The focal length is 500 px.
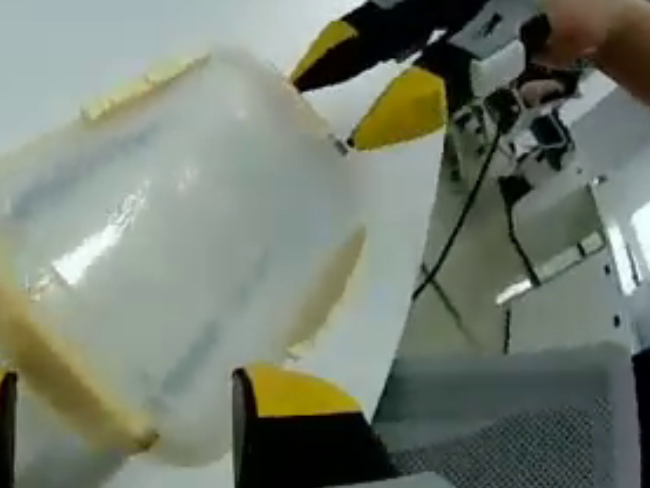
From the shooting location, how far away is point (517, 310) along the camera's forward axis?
109.96 inches

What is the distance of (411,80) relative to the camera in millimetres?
216

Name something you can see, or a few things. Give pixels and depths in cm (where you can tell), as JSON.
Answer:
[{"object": "yellow latches", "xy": [50, 357], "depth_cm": 10.9}, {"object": "clear plastic food container", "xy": [163, 252]}]

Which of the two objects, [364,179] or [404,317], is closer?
[404,317]

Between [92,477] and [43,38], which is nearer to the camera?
[92,477]

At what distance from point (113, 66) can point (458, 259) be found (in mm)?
2399

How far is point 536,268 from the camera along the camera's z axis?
341.9 centimetres

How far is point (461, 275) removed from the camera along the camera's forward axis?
2.450 meters

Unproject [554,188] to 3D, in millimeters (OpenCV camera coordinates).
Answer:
(1653, -280, 3232)

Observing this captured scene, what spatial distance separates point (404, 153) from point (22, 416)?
0.449 m

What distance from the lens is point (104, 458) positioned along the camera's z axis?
173mm

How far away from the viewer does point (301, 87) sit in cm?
25.6

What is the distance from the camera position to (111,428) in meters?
0.118

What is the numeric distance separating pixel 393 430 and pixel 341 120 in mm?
264

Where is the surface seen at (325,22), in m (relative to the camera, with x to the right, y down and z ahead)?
(0.010, -0.247, 0.529)

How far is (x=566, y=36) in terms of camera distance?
25.8 centimetres

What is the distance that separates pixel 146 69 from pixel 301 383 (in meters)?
0.240

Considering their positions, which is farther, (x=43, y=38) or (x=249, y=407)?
(x=43, y=38)
